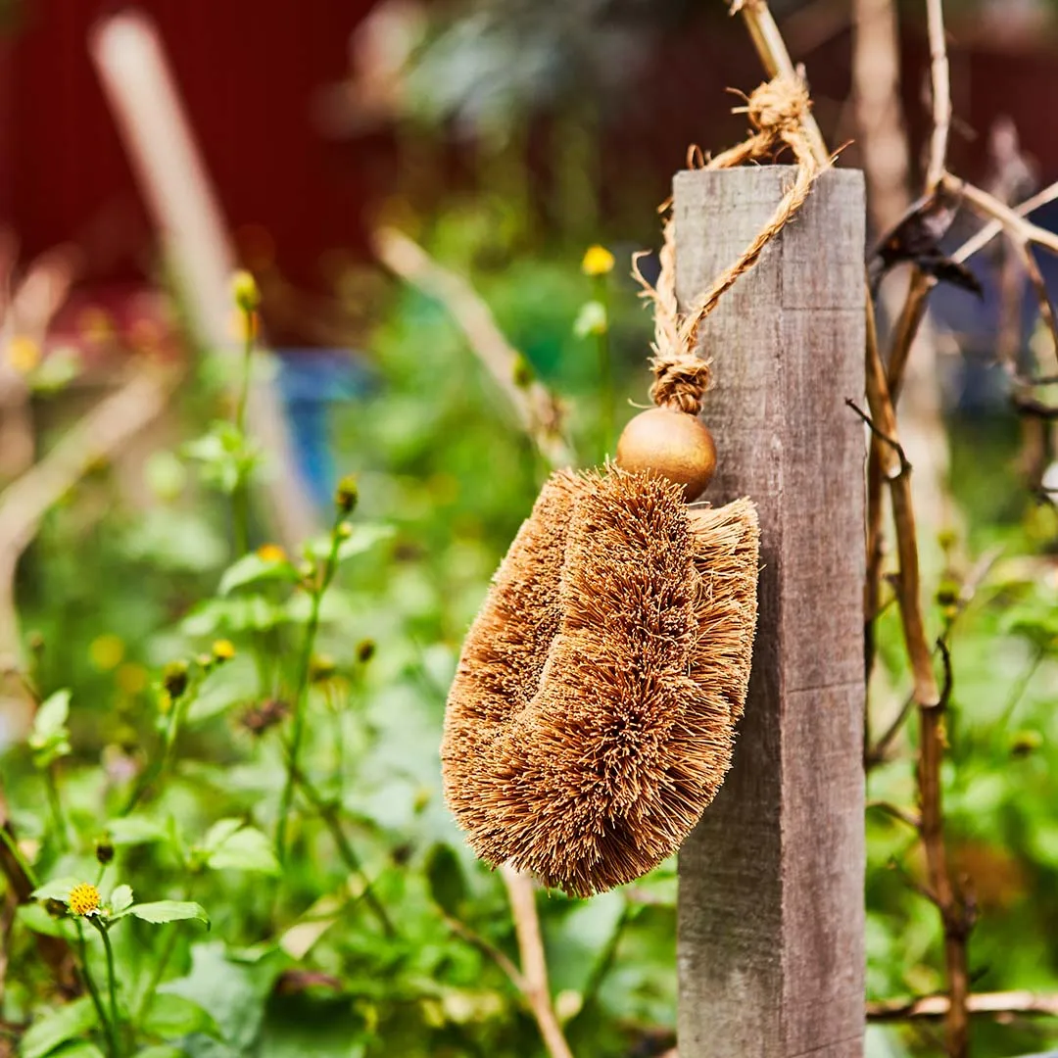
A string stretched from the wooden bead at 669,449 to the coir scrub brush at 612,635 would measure 4.9cm.
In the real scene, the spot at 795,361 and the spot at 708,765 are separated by 10.8cm, point to point.
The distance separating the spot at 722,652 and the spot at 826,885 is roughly 8.2cm.
